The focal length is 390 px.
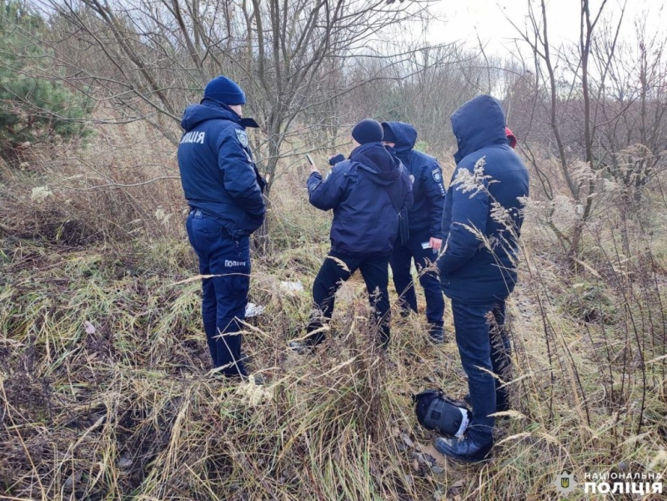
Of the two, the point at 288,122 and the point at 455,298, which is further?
the point at 288,122

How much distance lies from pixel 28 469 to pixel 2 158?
515 cm

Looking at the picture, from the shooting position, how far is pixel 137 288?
3.92 metres

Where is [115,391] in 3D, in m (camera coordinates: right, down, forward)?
(-1.53, 0.98, 2.71)

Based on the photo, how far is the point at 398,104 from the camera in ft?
41.9

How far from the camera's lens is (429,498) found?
2.14m

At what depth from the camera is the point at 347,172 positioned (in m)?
2.94

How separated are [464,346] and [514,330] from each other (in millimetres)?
375

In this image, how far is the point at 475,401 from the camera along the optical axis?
224cm

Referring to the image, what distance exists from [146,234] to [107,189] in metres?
0.74

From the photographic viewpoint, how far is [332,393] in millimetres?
2322

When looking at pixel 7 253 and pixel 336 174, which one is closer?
pixel 336 174

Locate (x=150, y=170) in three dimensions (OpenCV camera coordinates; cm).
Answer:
(-251, -109, 531)

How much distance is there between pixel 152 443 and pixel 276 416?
0.82 metres

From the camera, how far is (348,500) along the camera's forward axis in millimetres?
1984

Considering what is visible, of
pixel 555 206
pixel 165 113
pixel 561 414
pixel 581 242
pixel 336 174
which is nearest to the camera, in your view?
pixel 555 206

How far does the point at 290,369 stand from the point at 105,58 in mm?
6097

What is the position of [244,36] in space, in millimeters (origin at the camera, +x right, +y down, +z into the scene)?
(-1015, -2446, 4418)

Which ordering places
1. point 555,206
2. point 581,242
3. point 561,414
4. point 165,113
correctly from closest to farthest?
point 555,206 → point 561,414 → point 165,113 → point 581,242

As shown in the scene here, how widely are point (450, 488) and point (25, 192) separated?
566cm

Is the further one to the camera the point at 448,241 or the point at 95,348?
the point at 95,348

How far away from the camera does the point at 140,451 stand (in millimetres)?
2365

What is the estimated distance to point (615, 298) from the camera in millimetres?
2266
